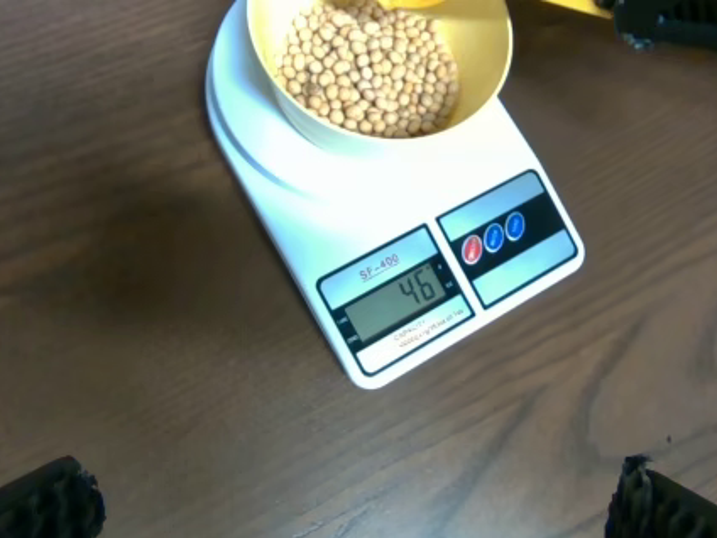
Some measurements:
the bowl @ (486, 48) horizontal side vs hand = right
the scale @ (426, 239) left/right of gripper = right
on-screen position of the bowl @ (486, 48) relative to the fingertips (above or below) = above
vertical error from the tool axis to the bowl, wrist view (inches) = 3 up
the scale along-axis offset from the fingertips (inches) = 8
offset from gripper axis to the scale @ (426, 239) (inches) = 1 right, 1 down
